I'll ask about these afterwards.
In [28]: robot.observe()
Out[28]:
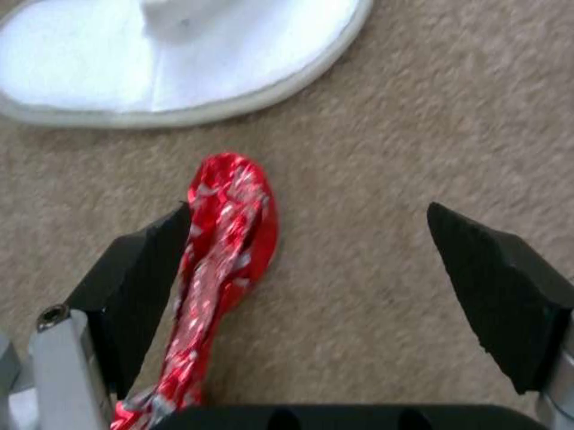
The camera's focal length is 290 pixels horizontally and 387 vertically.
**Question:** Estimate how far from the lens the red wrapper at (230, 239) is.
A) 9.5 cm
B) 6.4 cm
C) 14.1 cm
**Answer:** C)

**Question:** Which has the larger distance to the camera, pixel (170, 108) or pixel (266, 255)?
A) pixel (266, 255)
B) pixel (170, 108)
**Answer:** B)

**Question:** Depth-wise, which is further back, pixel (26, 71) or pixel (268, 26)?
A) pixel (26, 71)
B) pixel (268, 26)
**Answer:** A)

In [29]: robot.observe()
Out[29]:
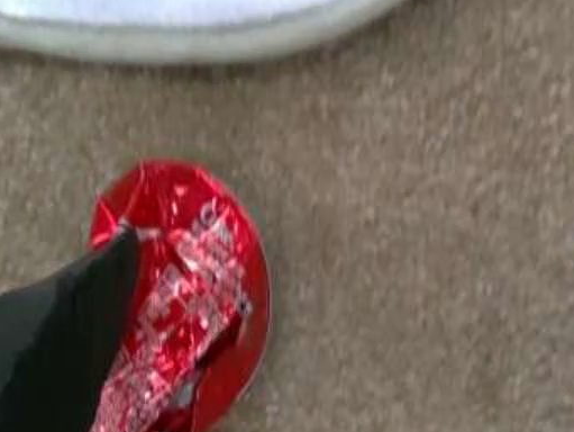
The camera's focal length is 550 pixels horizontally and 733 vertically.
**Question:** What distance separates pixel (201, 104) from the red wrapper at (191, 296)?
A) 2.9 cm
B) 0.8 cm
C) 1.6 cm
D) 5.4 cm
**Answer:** D)

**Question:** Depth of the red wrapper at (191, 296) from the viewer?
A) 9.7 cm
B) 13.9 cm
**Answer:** B)

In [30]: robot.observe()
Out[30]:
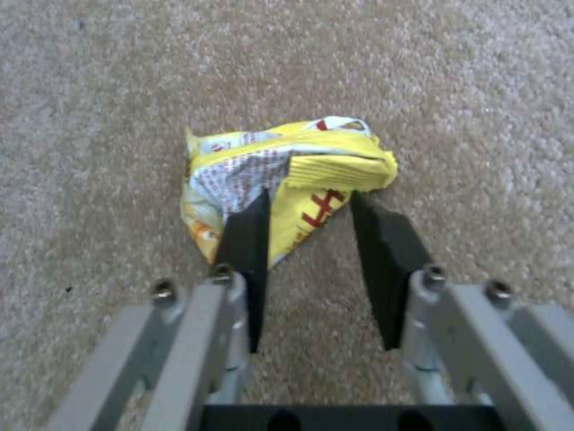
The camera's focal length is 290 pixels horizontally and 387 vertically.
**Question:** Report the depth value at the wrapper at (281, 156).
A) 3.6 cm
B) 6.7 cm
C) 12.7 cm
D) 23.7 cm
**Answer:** C)

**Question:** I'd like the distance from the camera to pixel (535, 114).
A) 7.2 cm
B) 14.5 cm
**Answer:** B)

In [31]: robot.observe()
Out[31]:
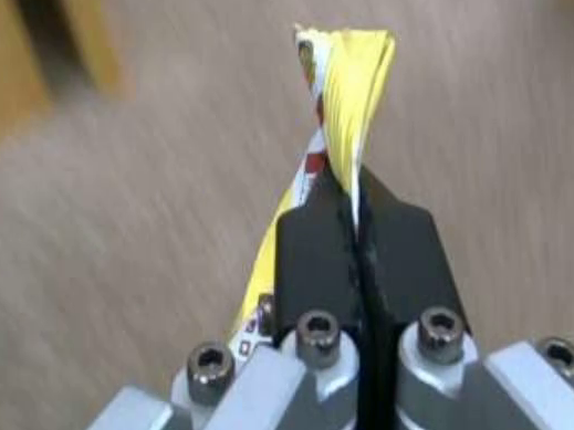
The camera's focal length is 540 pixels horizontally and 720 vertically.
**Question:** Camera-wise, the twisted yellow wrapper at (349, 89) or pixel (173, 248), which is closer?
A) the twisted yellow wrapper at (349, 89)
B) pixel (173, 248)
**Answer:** A)

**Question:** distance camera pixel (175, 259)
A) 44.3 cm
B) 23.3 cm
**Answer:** A)

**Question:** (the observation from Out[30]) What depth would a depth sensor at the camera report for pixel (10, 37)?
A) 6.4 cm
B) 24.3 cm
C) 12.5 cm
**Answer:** B)

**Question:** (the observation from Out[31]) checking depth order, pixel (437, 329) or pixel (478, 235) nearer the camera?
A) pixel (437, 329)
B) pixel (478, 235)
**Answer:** A)

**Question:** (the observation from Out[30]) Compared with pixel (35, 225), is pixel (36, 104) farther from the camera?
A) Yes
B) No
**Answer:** A)

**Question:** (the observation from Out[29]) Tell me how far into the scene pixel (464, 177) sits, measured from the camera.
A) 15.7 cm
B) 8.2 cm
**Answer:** A)

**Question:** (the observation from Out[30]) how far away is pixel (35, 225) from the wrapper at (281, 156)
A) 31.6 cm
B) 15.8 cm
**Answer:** B)

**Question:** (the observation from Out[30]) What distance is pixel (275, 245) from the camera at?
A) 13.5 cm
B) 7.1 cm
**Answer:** A)

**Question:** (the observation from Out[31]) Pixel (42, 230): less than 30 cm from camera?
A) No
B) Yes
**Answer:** A)

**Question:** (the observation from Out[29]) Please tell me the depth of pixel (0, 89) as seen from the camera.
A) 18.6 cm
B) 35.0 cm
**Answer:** A)

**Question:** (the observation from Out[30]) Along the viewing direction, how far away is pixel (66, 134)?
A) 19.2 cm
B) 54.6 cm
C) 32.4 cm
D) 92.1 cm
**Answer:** A)

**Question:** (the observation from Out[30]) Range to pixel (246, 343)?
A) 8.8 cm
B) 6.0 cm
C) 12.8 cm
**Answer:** A)

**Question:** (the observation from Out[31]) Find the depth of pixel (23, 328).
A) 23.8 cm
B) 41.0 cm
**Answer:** B)

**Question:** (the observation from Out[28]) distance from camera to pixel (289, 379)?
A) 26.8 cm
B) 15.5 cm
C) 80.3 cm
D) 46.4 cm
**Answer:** B)

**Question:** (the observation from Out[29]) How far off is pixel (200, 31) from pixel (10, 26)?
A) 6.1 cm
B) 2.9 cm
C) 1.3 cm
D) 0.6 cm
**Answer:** A)

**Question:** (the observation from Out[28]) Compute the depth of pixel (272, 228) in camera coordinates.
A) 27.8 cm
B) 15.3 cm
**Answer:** B)

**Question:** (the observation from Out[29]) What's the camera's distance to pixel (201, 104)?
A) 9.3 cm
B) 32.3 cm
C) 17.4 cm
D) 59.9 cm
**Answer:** C)

